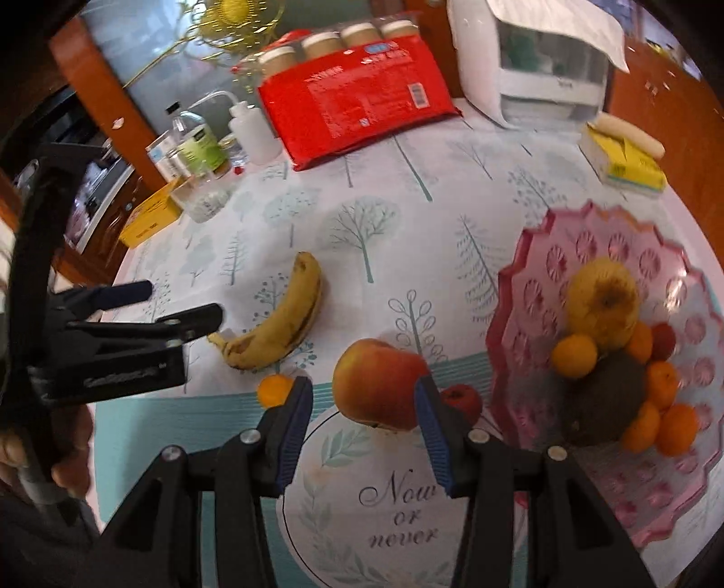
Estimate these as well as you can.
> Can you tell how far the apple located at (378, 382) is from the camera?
0.158 m.
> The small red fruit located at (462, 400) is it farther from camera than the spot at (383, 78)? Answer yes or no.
No.
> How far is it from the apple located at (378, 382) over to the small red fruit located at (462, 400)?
0.061 m.
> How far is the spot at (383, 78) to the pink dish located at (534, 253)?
0.337 m.
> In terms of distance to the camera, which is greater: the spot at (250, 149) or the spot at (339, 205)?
The spot at (250, 149).
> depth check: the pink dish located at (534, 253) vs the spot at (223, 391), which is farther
The spot at (223, 391).
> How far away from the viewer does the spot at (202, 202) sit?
0.377 m.
